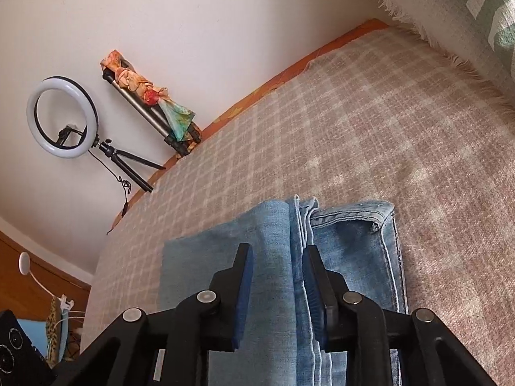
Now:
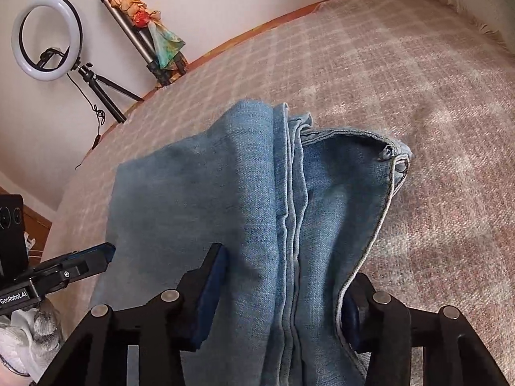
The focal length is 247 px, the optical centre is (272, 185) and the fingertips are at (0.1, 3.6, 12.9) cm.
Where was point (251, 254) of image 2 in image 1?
[276, 307]
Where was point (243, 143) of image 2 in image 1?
[268, 233]
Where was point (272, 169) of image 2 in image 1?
[289, 250]
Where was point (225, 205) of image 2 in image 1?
[256, 275]
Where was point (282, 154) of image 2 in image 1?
[297, 237]
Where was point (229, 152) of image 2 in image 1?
[258, 238]
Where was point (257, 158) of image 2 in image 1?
[278, 243]
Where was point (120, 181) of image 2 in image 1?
[167, 255]
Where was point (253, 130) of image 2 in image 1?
[275, 224]
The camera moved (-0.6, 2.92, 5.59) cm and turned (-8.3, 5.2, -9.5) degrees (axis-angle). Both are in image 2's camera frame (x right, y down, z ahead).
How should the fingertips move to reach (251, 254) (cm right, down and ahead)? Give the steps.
In image 1: (276, 307)
Lens distortion: too large to triangulate
Estimated depth ≈ 9.6 cm
Right of the camera = (x − centre x) × depth / focal length = (251 − 272) × 9.6 / 247 = -0.8 cm
Down from the camera = (y − centre y) × depth / focal length = (254 − 185) × 9.6 / 247 = 2.7 cm
Offset = (right, down, depth) − fingertips = (-0.8, 2.7, 9.6) − (0.1, 3.6, 12.9) = (-0.9, -0.9, -3.3) cm
If I closed now, would that point be between the fingertips? maybe
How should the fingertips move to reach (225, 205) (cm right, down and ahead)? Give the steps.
In image 1: (256, 275)
Lens distortion: too large to triangulate
Estimated depth ≈ 11.3 cm
Right of the camera = (x − centre x) × depth / focal length = (225 − 272) × 11.3 / 247 = -2.2 cm
Down from the camera = (y − centre y) × depth / focal length = (205 − 185) × 11.3 / 247 = 0.9 cm
Offset = (right, down, depth) − fingertips = (-2.2, 0.9, 11.3) − (0.1, 3.6, 12.9) = (-2.3, -2.7, -1.6) cm
If I closed now, would that point be between the fingertips? no
